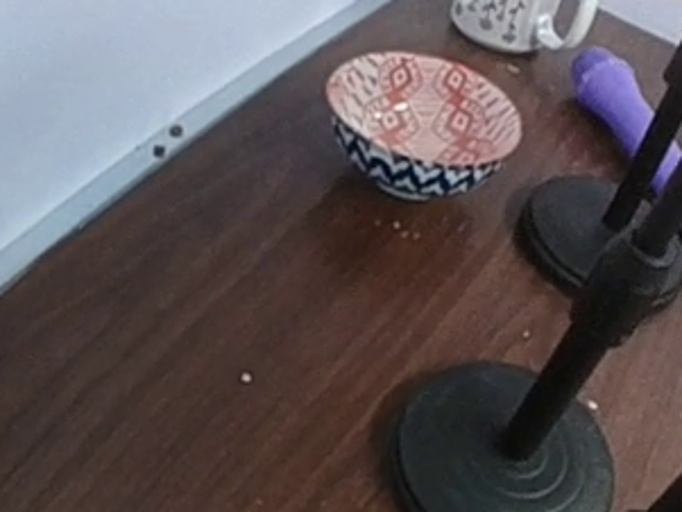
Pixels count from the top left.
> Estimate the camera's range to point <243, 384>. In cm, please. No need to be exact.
36 cm.
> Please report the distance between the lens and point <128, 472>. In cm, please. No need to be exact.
31 cm.
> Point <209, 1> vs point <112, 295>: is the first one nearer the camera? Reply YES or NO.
NO.
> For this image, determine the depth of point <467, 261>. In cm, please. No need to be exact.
44 cm.
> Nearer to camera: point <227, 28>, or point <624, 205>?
Point <624, 205>.
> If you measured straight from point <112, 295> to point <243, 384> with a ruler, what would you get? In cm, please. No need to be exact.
9 cm.
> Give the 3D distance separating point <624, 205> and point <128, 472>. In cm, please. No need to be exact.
32 cm.
